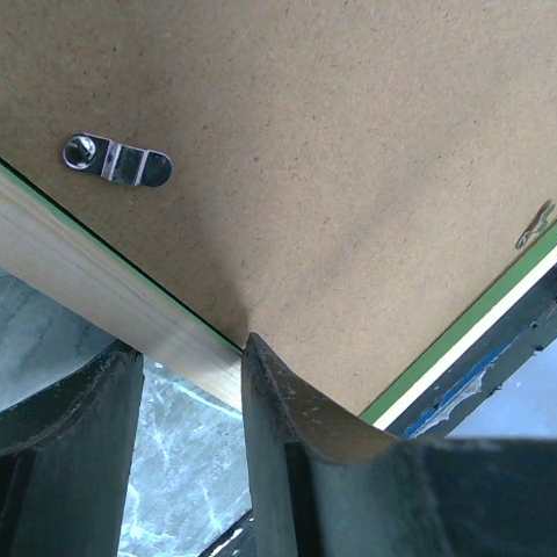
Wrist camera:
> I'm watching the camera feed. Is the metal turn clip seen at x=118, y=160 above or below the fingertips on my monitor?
Above
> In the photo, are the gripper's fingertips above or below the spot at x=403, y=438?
Above
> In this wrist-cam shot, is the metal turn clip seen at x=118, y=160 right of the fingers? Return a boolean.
False
